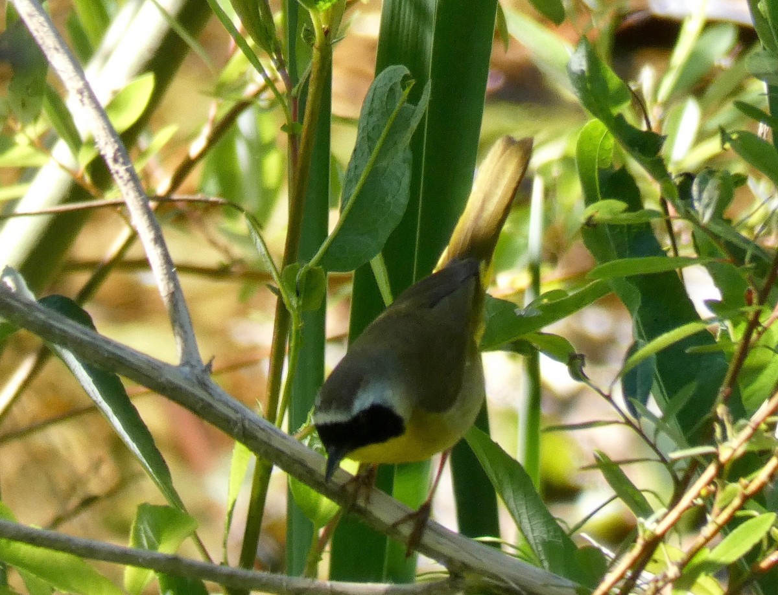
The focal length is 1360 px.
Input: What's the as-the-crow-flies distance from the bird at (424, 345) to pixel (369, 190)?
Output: About 13.5 cm apart.
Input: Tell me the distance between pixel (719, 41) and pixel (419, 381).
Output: It comes to 19.0 cm.
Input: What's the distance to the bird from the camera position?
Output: Around 44.4 cm.
